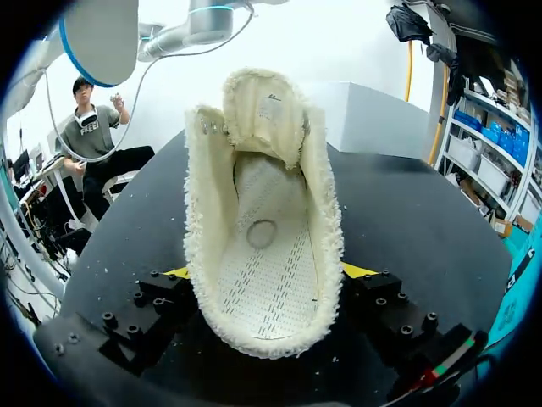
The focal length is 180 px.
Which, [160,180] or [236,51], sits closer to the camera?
[160,180]

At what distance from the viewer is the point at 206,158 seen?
107 millimetres

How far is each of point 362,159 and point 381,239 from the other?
205 millimetres

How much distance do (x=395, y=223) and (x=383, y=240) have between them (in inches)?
1.50

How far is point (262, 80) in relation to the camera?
0.127 meters

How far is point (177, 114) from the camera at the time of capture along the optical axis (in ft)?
3.939

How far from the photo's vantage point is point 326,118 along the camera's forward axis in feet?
1.163

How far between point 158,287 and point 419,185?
1.223ft

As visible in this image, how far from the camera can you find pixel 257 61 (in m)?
1.060

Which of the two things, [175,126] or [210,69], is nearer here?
[210,69]

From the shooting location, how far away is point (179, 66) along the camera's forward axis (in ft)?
3.164

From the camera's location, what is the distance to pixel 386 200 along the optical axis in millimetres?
197

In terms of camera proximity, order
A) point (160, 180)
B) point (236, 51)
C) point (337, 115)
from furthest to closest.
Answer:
point (236, 51) → point (337, 115) → point (160, 180)

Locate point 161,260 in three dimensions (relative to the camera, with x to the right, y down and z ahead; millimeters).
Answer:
(-90, 48, 119)

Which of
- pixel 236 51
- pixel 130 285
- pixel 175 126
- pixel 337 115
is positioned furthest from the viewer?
pixel 175 126

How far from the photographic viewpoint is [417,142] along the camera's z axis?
33.5 centimetres

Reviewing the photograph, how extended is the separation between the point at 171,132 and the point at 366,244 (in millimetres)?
1606

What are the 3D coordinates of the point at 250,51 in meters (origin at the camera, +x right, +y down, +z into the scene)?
(-0.168, -1.161, 1.006)

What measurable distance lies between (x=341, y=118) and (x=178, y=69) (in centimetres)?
142.2

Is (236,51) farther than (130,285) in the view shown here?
Yes

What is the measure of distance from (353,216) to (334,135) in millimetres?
225

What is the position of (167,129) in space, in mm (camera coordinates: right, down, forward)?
(-900, -621, 1250)

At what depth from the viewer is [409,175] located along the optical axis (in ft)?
0.887
